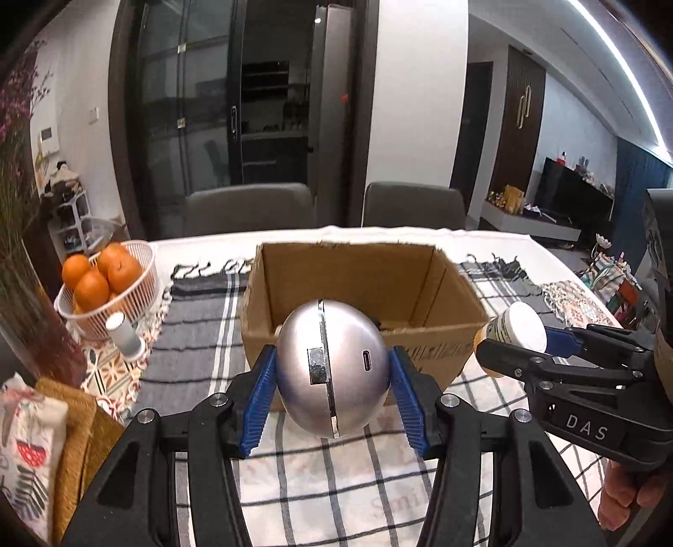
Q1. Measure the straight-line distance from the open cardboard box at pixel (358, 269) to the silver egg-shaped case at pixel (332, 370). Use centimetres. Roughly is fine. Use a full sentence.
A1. The distance from the open cardboard box at pixel (358, 269) to the silver egg-shaped case at pixel (332, 370) is 25 cm.

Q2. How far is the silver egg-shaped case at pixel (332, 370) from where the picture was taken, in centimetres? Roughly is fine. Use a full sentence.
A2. The silver egg-shaped case at pixel (332, 370) is at a depth of 10 cm.

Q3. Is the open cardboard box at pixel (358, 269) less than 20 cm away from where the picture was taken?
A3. nope

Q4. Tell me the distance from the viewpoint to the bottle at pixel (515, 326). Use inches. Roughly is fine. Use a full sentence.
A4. The range from the camera to the bottle at pixel (515, 326) is 5 in.

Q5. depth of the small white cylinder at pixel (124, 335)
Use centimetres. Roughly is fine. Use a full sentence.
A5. The small white cylinder at pixel (124, 335) lies at roughly 29 cm from the camera.

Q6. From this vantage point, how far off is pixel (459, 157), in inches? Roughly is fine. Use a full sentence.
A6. Relative to the camera, pixel (459, 157) sits at a depth of 103 in.

